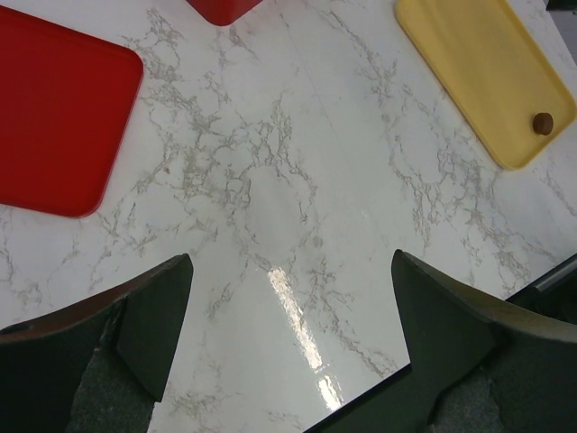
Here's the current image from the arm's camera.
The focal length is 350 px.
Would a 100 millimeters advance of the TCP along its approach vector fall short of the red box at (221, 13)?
Yes
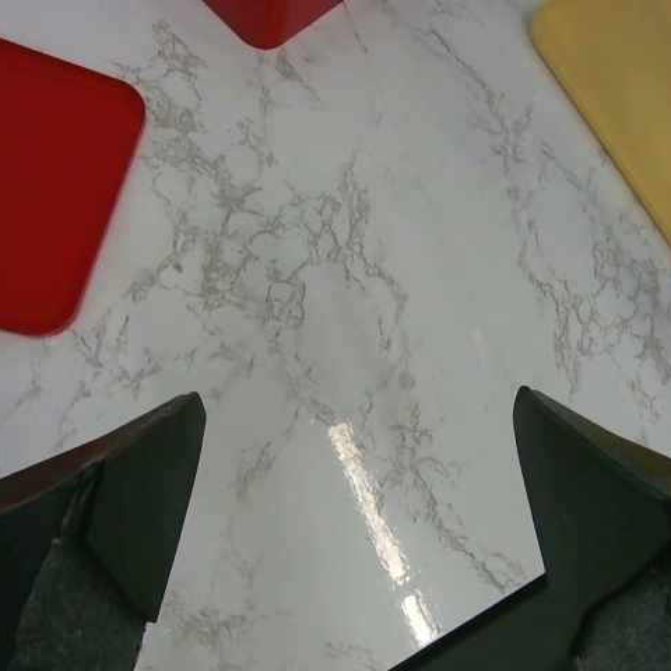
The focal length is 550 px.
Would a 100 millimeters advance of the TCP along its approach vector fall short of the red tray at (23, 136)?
Yes
